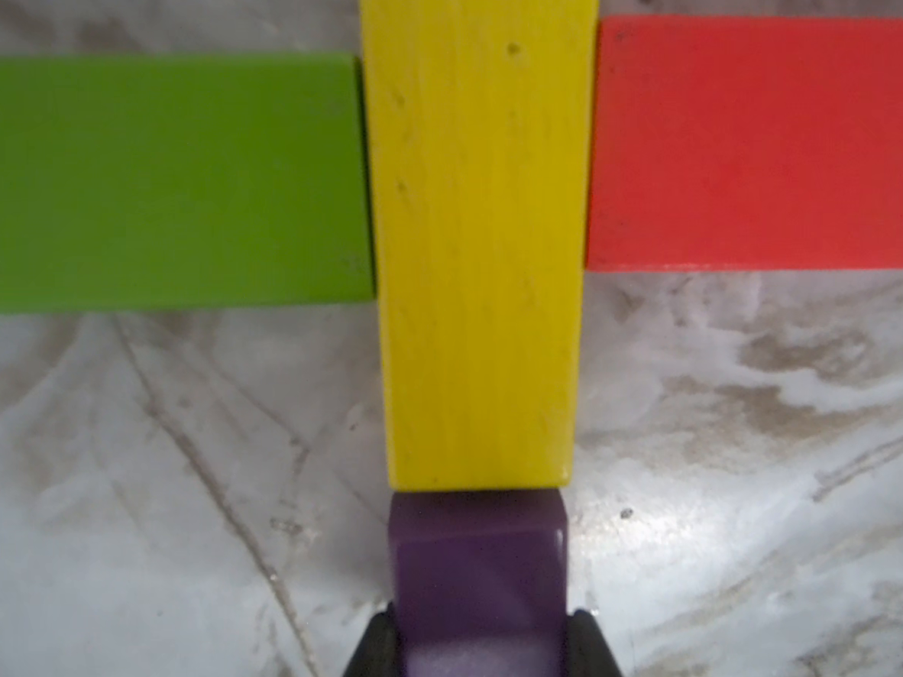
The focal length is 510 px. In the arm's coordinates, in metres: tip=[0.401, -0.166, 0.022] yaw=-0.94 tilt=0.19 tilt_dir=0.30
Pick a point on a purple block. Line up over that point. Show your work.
Purple block: pixel (478, 663)
Where the gripper would land: (483, 637)
Error right in the picture: about -0.001 m
Error up in the picture: about 0.001 m
Picture right, in the arm's axes = (cos(yaw), sin(yaw)) = (cos(-0.94), sin(-0.94)) = (0.590, -0.808)
Picture up, in the arm's axes = (-sin(yaw), cos(yaw)) = (0.808, 0.590)
Move = error right * picture right + error up * picture up = -0.001 * (0.590, -0.808) + 0.001 * (0.808, 0.590) = (0.000, 0.001) m
Target = tip + move = (0.401, -0.166) + (0.000, 0.001) = (0.401, -0.165) m
Distance to move = sqrt(0.000^2 + 0.001^2) = 0.001 m
Lined up to begin with (within 0.02 m)? 0.001 < 0.02, so yes
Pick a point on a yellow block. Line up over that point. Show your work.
Yellow block: pixel (478, 189)
Where the gripper would land: (483, 637)
Error right in the picture: about 0.000 m
Error up in the picture: about 0.074 m
Picture right, in the arm's axes = (cos(yaw), sin(yaw)) = (cos(-0.94), sin(-0.94)) = (0.590, -0.808)
Picture up, in the arm's axes = (-sin(yaw), cos(yaw)) = (0.808, 0.590)
Move = error right * picture right + error up * picture up = 0.000 * (0.590, -0.808) + 0.074 * (0.808, 0.590) = (0.060, 0.044) m
Target = tip + move = (0.401, -0.166) + (0.060, 0.044) = (0.461, -0.122) m
Distance to move = sqrt(0.060^2 + 0.044^2) = 0.074 m
Lined up to begin with (within 0.02 m)? 0.074 >= 0.02, so no
